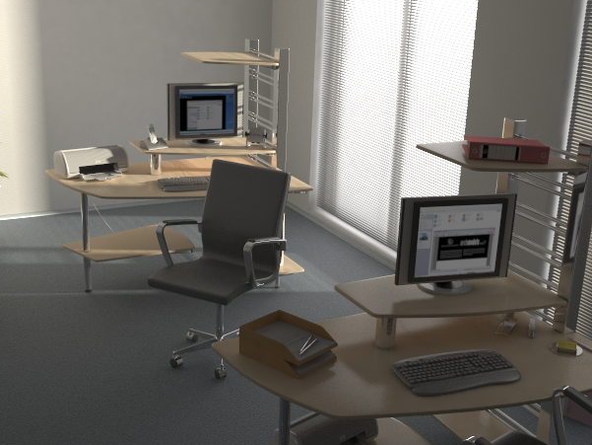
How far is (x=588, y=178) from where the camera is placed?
136 inches

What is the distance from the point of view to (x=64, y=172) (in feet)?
18.4

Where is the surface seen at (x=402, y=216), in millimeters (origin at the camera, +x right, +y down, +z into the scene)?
(430, -24, 3505)

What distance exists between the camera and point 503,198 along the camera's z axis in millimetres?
3593

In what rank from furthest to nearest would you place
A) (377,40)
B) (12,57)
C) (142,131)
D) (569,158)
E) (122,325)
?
(142,131), (12,57), (377,40), (122,325), (569,158)

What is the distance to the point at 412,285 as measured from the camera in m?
3.72

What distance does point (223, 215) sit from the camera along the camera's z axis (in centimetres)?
495

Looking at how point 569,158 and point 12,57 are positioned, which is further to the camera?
point 12,57

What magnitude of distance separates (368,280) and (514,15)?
210cm

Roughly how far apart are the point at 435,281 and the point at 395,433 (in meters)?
0.68

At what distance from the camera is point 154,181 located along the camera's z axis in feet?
18.7

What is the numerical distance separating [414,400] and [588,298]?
81.3 inches

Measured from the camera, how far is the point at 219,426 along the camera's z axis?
168 inches

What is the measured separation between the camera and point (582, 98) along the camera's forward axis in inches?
183

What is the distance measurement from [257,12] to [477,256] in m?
4.56

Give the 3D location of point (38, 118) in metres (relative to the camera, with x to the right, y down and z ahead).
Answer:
(-2.00, -0.81, 7.06)

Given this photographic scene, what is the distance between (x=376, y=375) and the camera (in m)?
3.27

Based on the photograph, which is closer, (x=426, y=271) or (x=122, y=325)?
(x=426, y=271)

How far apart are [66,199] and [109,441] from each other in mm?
3574

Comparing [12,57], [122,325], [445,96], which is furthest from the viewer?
[12,57]

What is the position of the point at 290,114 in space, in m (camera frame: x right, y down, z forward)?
(-0.05, -0.93, 7.61)

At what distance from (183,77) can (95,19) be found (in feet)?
2.82

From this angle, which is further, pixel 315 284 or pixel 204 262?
pixel 315 284
